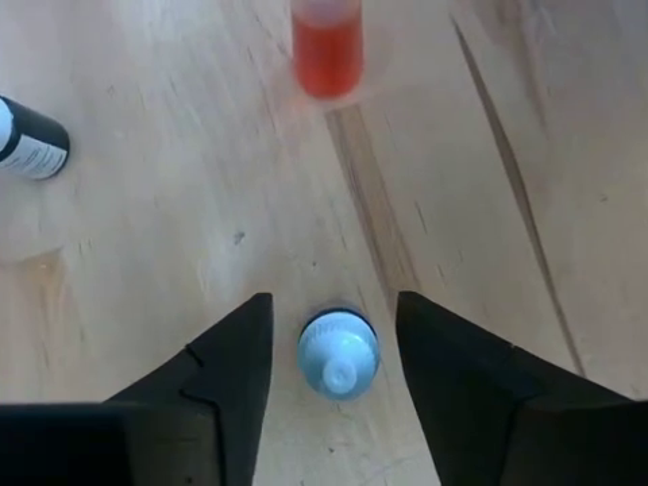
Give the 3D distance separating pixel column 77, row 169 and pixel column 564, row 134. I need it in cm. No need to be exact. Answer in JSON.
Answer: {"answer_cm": 14}
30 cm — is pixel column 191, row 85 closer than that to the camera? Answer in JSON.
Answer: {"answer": true}
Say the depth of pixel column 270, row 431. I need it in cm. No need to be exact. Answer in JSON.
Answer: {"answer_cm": 12}
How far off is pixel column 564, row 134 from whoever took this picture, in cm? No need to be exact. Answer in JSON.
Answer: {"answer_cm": 13}
